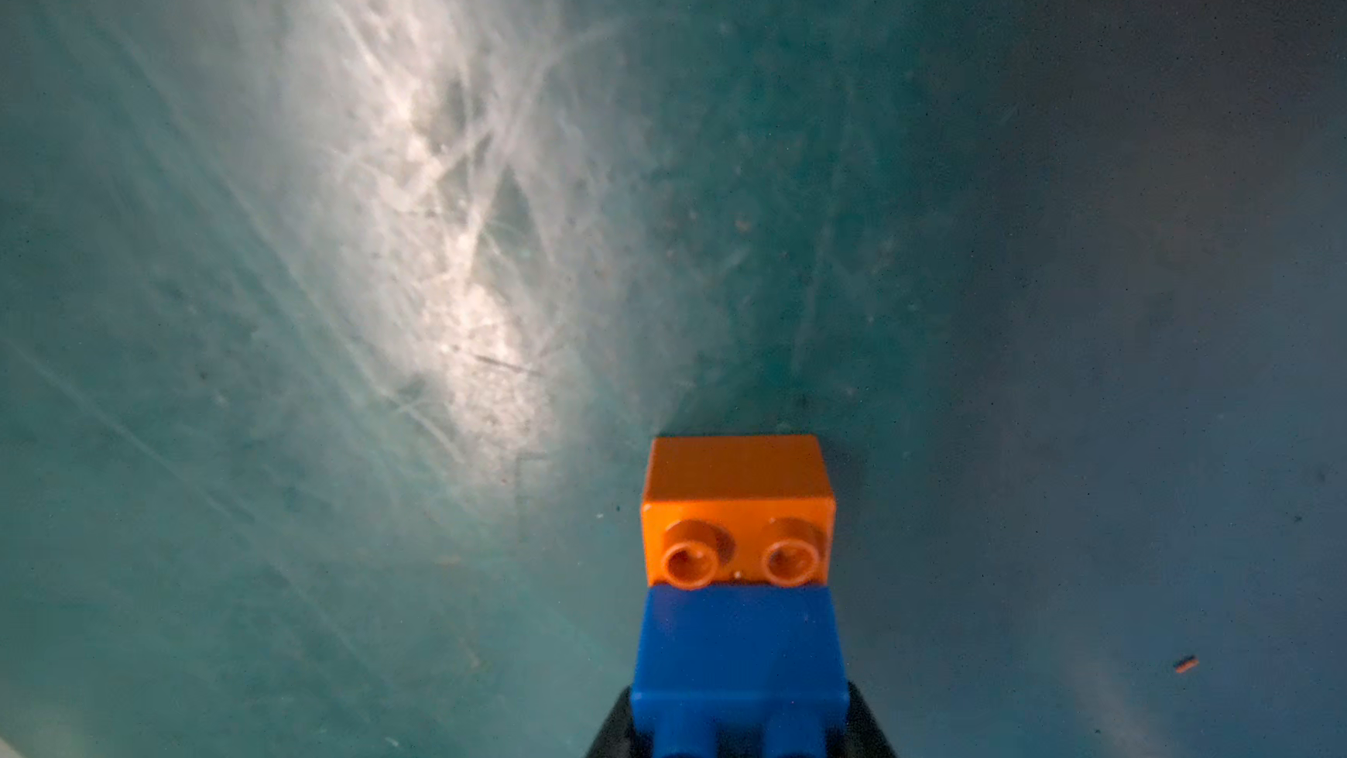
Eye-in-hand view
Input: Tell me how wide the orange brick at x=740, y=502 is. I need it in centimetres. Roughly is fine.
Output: roughly 3 centimetres
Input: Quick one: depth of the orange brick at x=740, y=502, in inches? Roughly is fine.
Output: roughly 3 inches
